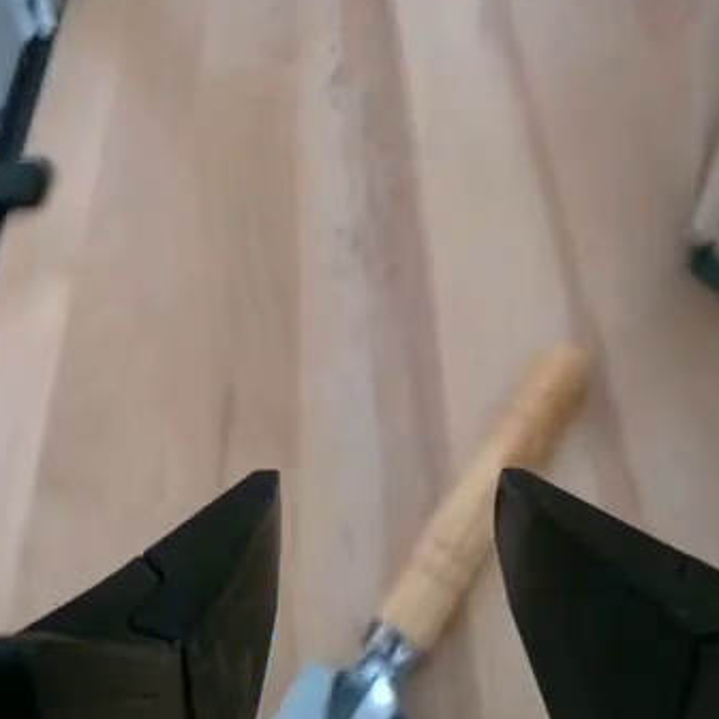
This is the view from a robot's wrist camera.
**How far forward must the end effector still travel before its fingertips come level with the wooden tool handle? Answer in a sentence.**
The approach depth from the fingertips to the wooden tool handle is about 0.058 m.

**wrist cam: the wooden tool handle above or below the jaws' center line, how far
Answer in a sentence.**
In the gripper's frame, the wooden tool handle's up/down displacement from the approach line is 0.048 m down.

**Is the wooden tool handle leftwards compared to the claw?**
No.

